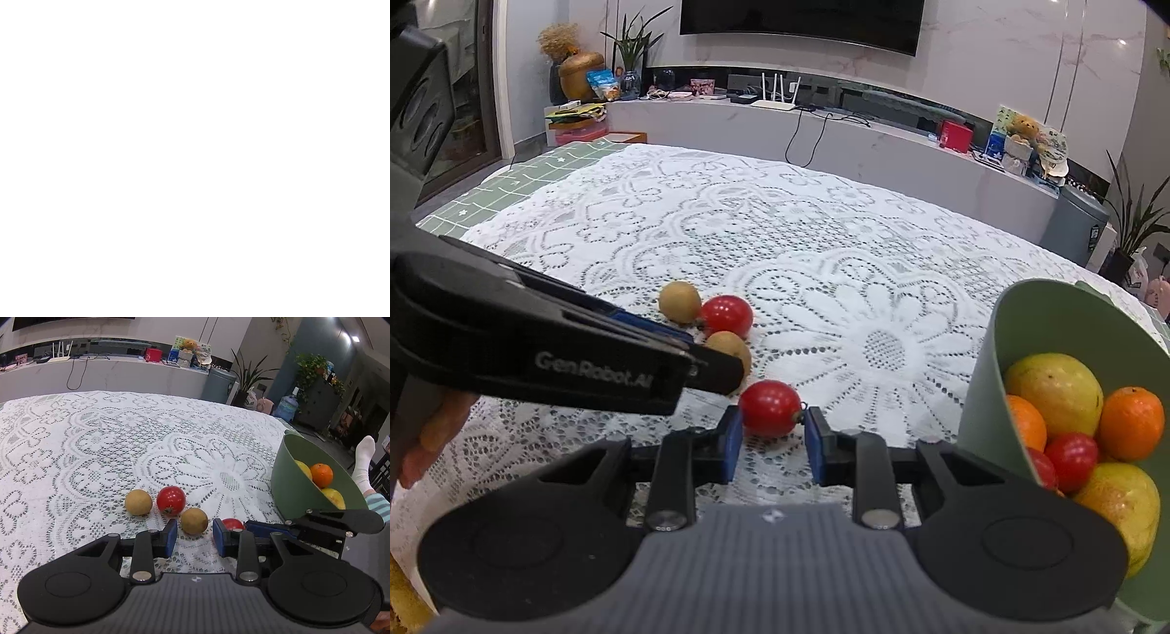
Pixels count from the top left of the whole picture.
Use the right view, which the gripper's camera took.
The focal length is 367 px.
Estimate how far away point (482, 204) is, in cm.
36.5
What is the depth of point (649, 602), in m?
0.036
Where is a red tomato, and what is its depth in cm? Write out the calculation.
Location: (770, 408)
Edges: (764, 380), (778, 437)
Size in the image = √((778 - 764)² + (437 - 380)²) = 59 px
Actual size ≈ 2.4 cm
Distance from the camera = focal length · actual size / size in the image = 367 · 2.4 / 59 = 14.9 cm
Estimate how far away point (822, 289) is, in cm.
27.4
